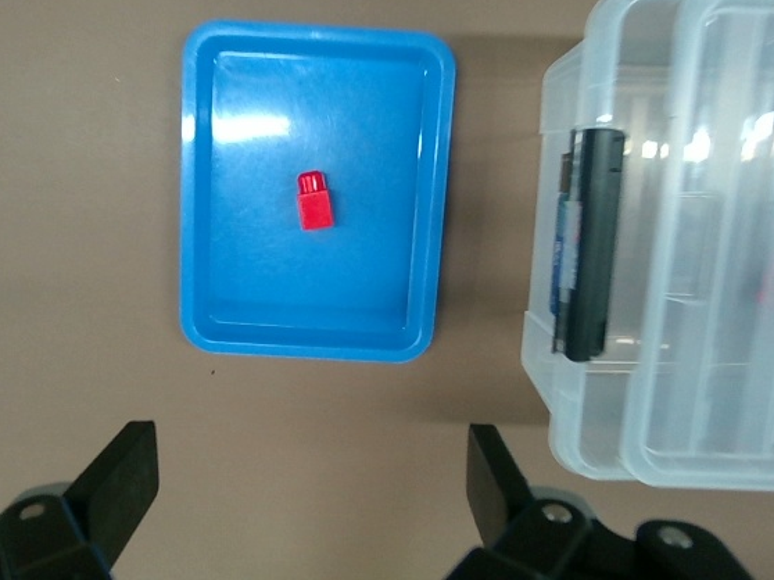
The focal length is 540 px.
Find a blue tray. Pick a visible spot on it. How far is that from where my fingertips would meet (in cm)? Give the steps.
Where the fingertips would meet: at (311, 456), depth ≈ 16.4 cm
Blue tray: at (283, 101), depth ≈ 55.7 cm
Ahead = object depth - fingertip depth = 55.7 - 16.4 = 39.3 cm
Right of the fingertips ≈ -5.4 cm
Down from the fingertips ≈ -21.9 cm
Total distance = √(ahead² + right² + down²) = √(39.3² + (-5.4)² + (-21.9)²) = 45.3 cm
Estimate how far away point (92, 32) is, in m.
0.547
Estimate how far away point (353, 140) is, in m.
0.564
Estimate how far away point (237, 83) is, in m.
0.553
